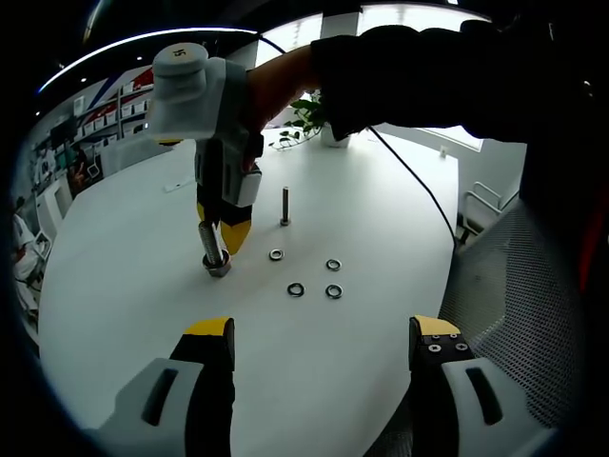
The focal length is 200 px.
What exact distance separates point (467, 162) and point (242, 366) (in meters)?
2.434

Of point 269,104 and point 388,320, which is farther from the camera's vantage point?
point 388,320

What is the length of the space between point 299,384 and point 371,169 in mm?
618

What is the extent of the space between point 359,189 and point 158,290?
44.2cm

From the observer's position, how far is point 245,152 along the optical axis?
14.3 centimetres

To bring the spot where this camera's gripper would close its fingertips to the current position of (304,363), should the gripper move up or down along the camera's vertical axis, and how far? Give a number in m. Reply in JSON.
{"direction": "down", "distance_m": 0.054}

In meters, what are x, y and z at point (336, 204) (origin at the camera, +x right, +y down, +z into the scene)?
(0.040, -0.056, 0.390)

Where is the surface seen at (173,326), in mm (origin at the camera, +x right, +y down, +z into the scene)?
(-145, 95, 151)

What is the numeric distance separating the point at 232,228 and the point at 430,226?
1.191 feet

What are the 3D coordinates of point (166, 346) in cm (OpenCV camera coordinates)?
(-14.4, 10.9, 13.1)

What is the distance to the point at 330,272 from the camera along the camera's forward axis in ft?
0.790

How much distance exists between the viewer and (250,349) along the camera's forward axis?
15.1cm

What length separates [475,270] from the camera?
8.69 inches

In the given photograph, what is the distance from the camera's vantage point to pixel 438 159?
98.7 cm

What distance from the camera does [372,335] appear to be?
0.175 m

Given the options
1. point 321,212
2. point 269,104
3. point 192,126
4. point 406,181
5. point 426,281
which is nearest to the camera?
point 192,126

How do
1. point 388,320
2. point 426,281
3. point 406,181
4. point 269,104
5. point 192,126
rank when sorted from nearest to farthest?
point 192,126, point 269,104, point 388,320, point 426,281, point 406,181

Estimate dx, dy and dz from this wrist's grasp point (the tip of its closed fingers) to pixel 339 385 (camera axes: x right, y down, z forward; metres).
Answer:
(0.016, 0.069, 0.017)

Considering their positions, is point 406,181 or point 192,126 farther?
point 406,181

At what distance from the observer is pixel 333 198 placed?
1.345 feet

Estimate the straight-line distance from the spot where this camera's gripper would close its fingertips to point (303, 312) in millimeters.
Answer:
81

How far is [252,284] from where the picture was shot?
21.4 cm

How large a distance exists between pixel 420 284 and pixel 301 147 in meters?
0.739

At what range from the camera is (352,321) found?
0.188 metres

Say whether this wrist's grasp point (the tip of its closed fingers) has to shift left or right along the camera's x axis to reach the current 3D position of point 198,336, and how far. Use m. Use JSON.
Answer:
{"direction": "left", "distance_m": 0.064}

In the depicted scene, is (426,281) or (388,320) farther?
(426,281)

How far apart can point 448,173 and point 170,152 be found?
1322 mm
